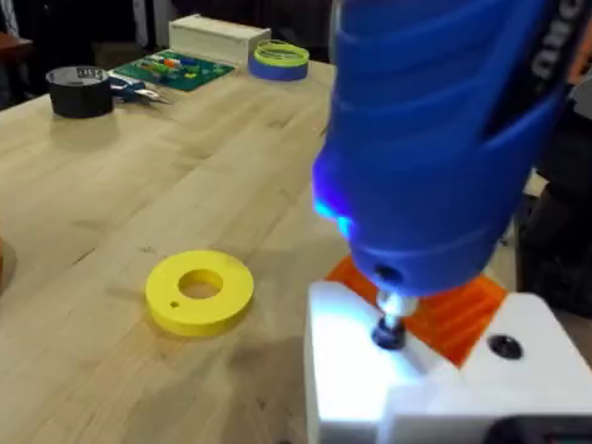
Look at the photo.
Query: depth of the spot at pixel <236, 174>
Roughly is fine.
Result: 56 cm
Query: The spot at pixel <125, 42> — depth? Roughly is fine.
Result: 240 cm
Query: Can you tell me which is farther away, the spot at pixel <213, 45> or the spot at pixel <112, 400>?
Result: the spot at pixel <213, 45>
